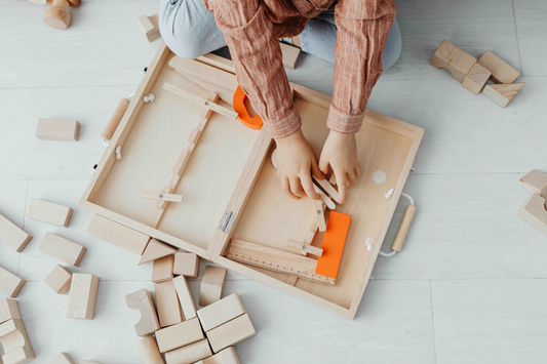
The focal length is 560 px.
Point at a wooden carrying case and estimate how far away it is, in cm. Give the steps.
Position in the image: (243, 178)
Edge pixels: (111, 145), (388, 218)
Apparent span = sqrt((388 - 111)**2 + (218 - 145)**2) = 286 px
Real span ~ 44.2 cm
Depth = focal length * real span / apparent span = 560 * 44.2 / 286 = 86.5 cm
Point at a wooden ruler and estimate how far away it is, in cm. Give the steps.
Position in the image: (276, 260)
Edge pixels: (229, 247), (336, 280)
Apparent span = sqrt((336 - 229)**2 + (280 - 247)**2) = 112 px
Real span ~ 16.5 cm
Depth = focal length * real span / apparent span = 560 * 16.5 / 112 = 82.5 cm
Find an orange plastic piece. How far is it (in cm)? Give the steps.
Position in the image: (334, 244)
Edge pixels: (325, 275), (341, 213)
Apparent span = sqrt((341 - 325)**2 + (275 - 213)**2) = 64 px
Real span ~ 9.4 cm
Depth = focal length * real span / apparent span = 560 * 9.4 / 64 = 82.2 cm
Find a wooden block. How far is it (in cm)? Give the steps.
Position in the image: (118, 234)
Edge pixels: (89, 224), (146, 245)
Apparent span = sqrt((146 - 89)**2 + (245 - 224)**2) = 61 px
Real span ~ 9.4 cm
Depth = focal length * real span / apparent span = 560 * 9.4 / 61 = 86.3 cm
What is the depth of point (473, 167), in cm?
89.4
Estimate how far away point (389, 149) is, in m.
0.861
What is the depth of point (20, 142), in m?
0.960
